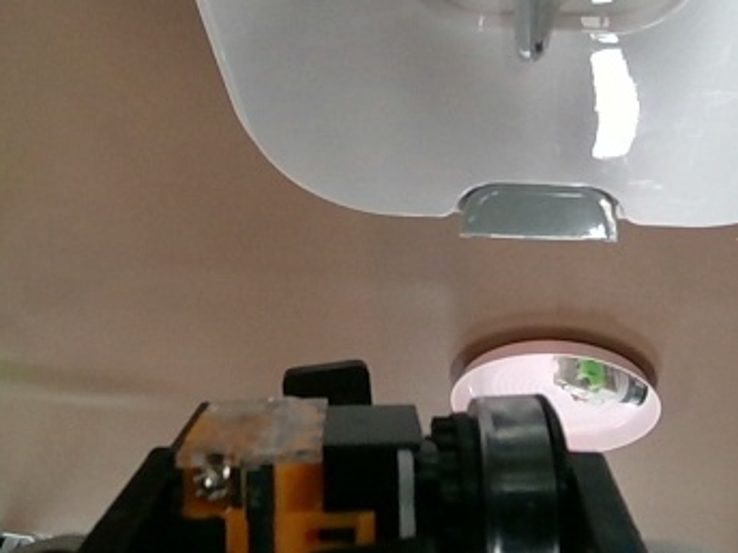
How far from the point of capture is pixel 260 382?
816 millimetres

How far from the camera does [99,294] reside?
0.728 meters

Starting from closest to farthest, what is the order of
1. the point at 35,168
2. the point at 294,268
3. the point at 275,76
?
the point at 275,76
the point at 35,168
the point at 294,268

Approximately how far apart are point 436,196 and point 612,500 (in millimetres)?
206

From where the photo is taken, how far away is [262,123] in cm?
31.5

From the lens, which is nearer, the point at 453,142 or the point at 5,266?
the point at 453,142

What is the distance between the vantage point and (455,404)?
2.511 ft

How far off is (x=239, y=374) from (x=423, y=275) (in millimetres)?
253

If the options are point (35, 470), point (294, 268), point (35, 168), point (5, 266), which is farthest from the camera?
point (35, 470)

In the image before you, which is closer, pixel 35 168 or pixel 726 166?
pixel 726 166

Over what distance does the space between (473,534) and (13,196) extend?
573 millimetres

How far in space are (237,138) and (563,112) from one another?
301 mm

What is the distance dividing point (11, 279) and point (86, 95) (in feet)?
0.857

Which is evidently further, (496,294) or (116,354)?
(116,354)

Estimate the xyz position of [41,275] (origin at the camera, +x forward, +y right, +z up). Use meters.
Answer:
(0.716, -0.272, 0.003)

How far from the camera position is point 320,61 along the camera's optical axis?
28.5 centimetres

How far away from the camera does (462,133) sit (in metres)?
0.302

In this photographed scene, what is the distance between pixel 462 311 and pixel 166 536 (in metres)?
0.533

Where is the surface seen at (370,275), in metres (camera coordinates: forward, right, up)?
(0.646, 0.002, 0.002)

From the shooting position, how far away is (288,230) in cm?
61.5

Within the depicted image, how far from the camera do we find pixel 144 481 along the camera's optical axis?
5.78 inches

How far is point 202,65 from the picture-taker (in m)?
0.493

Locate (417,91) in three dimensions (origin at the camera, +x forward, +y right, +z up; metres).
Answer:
(0.289, 0.017, 0.066)
